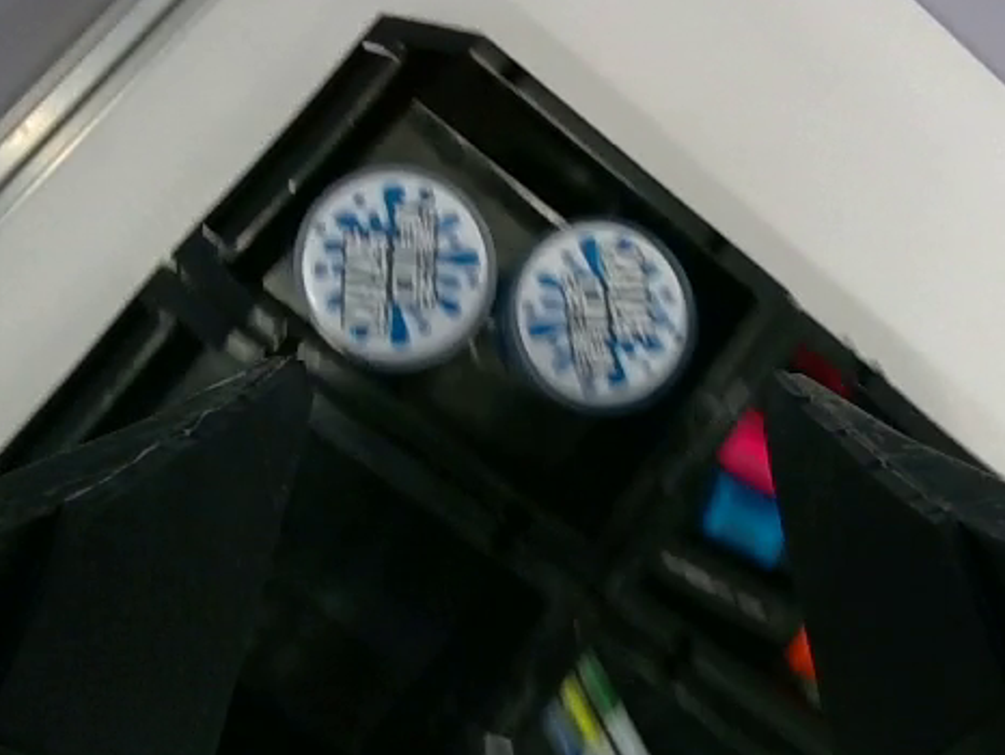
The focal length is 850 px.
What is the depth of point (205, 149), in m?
0.33
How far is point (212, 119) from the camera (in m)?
0.33
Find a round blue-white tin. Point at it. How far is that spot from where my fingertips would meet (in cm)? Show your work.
Where the fingertips would meet: pixel (530, 385), depth ≈ 14.9 cm
Round blue-white tin: pixel (395, 244), depth ≈ 27.1 cm
Ahead = object depth - fingertip depth = 27.1 - 14.9 = 12.2 cm
Right of the fingertips ≈ -4.8 cm
Down from the fingertips ≈ -3.1 cm
Straight-line distance = √(ahead² + right² + down²) = √(12.2² + (-4.8)² + (-3.1)²) = 13.5 cm
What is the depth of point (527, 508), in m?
0.27
